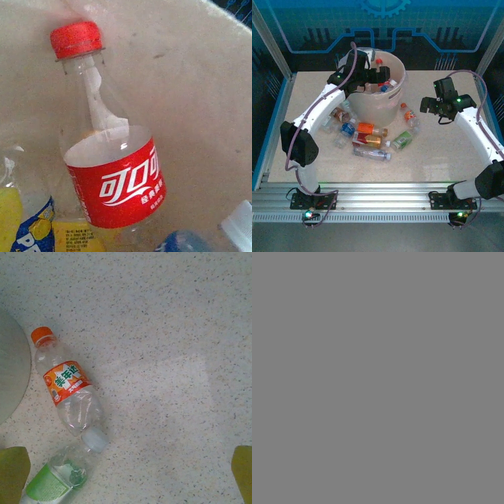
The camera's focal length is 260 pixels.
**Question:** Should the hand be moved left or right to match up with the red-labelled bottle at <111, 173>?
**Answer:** Left

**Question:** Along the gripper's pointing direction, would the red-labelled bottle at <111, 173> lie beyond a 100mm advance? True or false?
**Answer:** False

